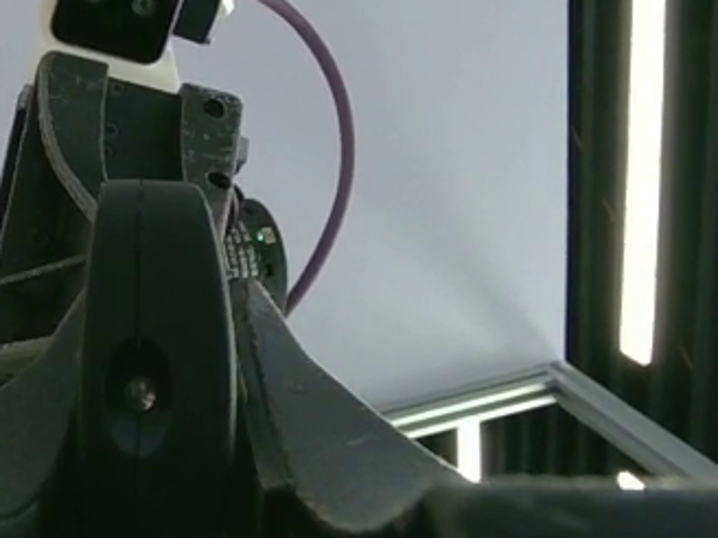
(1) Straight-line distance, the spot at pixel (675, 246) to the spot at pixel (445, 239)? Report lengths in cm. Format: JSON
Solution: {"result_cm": 165.1}
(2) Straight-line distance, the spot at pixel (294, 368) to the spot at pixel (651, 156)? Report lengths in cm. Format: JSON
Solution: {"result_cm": 255.0}
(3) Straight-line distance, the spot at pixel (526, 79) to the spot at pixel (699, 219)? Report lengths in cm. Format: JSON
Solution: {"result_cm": 164.3}
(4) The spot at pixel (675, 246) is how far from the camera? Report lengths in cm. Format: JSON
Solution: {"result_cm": 252.9}
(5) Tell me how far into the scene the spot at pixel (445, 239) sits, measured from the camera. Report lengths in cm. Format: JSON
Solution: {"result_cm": 102.4}
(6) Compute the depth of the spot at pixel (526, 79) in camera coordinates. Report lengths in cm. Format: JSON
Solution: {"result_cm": 99.7}
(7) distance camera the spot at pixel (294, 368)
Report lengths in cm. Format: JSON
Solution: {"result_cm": 11.1}
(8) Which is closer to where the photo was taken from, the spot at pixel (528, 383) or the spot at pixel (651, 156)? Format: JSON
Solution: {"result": "spot at pixel (528, 383)"}
